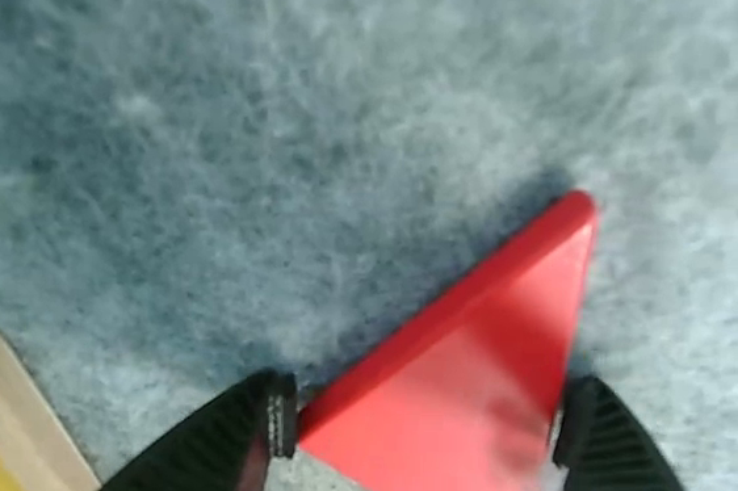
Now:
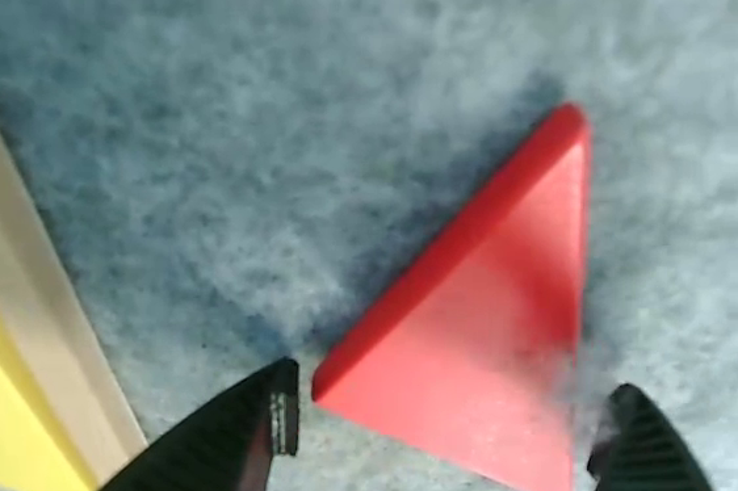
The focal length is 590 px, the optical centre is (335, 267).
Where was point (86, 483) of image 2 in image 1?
out of view
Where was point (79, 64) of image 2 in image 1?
[78, 319]
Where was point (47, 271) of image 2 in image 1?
[70, 464]
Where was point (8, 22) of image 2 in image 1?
[24, 299]
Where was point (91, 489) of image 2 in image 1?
out of view
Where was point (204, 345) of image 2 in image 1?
out of view
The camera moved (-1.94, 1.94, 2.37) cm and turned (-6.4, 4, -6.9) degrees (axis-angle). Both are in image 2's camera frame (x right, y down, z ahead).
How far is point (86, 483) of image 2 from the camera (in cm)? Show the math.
Same point in image 1: out of view, so can't triangulate
Depth ≈ 13.2 cm
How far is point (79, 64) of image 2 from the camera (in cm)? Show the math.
Same point in image 1: (78, 319)
Lens distortion: small
Corrected for the turn = (78, 319) rotated by (6.4, -4, 6.9) degrees = (27, 219)
Parallax in y = 219 - 64 = 155 px
Pixels from centre = 219 - 267 = -48 px
Depth = (focal length * move down - pixels from centre * move ahead) / parallax = (590 * 1.94 - (-48) * 2.37) / 155 = (1144.6 - (-113.76)) / 155 = 1258.36 / 155 = 8.1 cm
